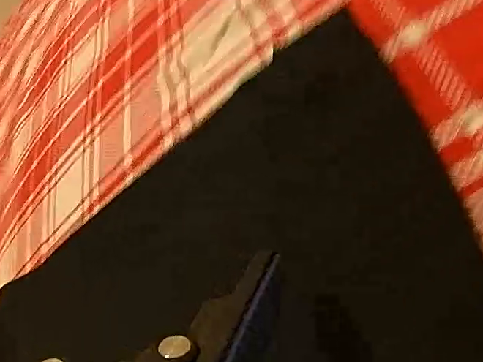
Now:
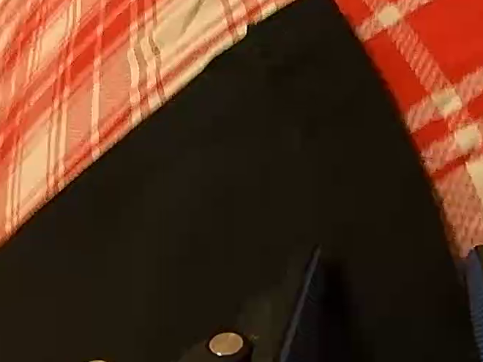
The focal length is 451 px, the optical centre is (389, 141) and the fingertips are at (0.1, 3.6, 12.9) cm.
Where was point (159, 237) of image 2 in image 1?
[196, 258]
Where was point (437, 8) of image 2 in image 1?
[461, 24]
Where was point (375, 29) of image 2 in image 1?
[400, 48]
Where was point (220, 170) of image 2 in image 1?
[254, 191]
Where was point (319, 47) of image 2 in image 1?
[345, 68]
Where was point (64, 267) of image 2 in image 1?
[102, 288]
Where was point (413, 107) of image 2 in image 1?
[440, 126]
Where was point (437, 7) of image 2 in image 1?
[461, 23]
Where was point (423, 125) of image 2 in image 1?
[449, 143]
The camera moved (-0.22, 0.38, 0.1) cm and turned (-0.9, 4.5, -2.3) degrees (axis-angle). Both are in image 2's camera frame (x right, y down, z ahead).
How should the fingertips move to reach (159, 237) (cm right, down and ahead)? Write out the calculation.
Match in image 1: (196, 258)
Lens distortion: too large to triangulate
Depth by eye ≈ 16.4 cm
Right of the camera ≈ -9.4 cm
Down from the camera ≈ 3.9 cm
Offset = (right, down, depth) − fingertips = (-9.4, 3.9, 16.4) − (0.1, 3.6, 12.9) = (-9.5, 0.3, 3.5) cm
Between the fingers? no
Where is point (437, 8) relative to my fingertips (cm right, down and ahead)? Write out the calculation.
Match in image 1: (461, 24)
Lens distortion: too large to triangulate
Depth by eye ≈ 15.1 cm
Right of the camera ≈ 1.7 cm
Down from the camera ≈ -4.6 cm
Offset = (right, down, depth) − fingertips = (1.7, -4.6, 15.1) − (0.1, 3.6, 12.9) = (1.6, -8.2, 2.2) cm
Between the fingers? no
